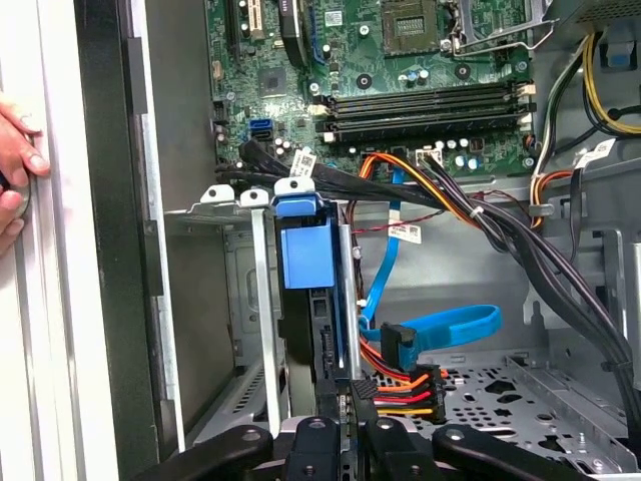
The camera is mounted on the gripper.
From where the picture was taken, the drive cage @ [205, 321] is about 267 millimetres away.
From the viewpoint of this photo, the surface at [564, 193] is 258 millimetres away.
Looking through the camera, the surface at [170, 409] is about 170 millimetres away.
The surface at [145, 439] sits 163 millimetres from the camera.
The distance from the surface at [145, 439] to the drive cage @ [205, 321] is 108 millimetres.
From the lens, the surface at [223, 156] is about 314 millimetres away.
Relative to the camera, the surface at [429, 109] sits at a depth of 296 millimetres.
